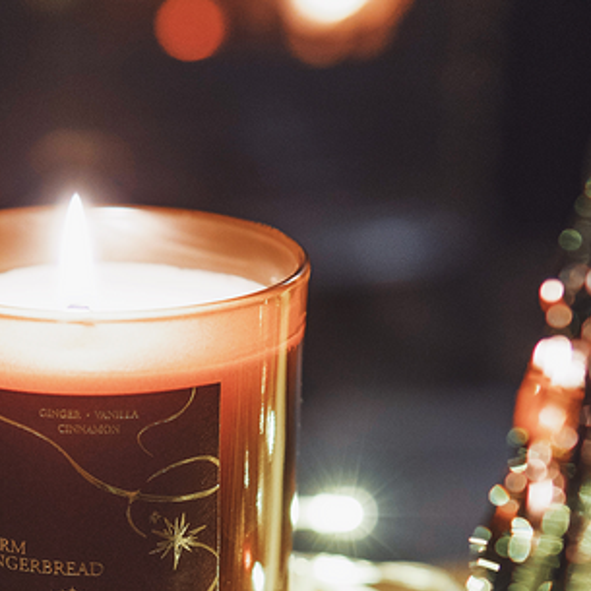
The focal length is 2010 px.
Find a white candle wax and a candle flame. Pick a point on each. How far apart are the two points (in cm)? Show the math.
White candle wax: pixel (105, 289), depth ≈ 40.6 cm
Candle flame: pixel (76, 260), depth ≈ 38.4 cm
Offset across the image ≈ 0.6 cm
Depth offset = 40.6 − 38.4 = 2.2 cm
Distance = √(offset across the image² + depth offset²) = √(0.6² + 2.2²) = 2.3 cm
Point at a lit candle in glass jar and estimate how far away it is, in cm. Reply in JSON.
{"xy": [97, 483], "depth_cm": 35.0}
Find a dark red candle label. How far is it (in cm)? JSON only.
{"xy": [88, 545], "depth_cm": 35.3}
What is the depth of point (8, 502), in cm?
35.5
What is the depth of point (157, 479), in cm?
35.2
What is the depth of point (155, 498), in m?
0.353
